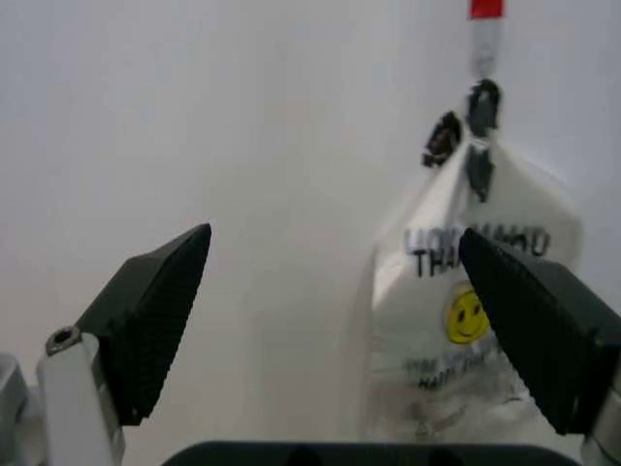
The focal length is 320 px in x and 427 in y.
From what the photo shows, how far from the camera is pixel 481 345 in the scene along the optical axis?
51.4 centimetres

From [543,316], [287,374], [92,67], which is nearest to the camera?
[543,316]

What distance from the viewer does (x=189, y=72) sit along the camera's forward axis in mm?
413

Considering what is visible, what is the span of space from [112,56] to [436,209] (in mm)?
459

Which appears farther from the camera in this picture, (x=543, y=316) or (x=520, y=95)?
(x=520, y=95)

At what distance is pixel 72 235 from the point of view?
44.0 centimetres

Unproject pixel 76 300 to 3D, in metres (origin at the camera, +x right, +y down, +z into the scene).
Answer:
(-0.343, 0.068, 0.460)

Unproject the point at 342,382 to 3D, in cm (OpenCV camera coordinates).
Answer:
(5.5, 18.1, 52.7)

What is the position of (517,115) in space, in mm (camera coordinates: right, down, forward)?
(308, -137, 463)

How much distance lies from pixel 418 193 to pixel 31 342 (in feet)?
1.969

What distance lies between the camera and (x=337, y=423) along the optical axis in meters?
0.542

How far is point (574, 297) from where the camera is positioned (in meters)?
0.081

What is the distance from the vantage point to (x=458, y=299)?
19.15 inches

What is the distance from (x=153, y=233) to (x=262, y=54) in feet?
0.793

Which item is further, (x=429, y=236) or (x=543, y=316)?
(x=429, y=236)

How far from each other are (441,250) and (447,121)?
0.463 ft

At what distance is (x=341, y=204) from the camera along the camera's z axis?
0.467 meters

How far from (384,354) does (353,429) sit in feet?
0.496

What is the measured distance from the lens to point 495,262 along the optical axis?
101 mm

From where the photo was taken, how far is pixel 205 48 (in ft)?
1.341

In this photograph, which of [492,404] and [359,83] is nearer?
[359,83]

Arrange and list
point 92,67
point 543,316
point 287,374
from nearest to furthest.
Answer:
point 543,316
point 92,67
point 287,374

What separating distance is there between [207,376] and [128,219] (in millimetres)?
215
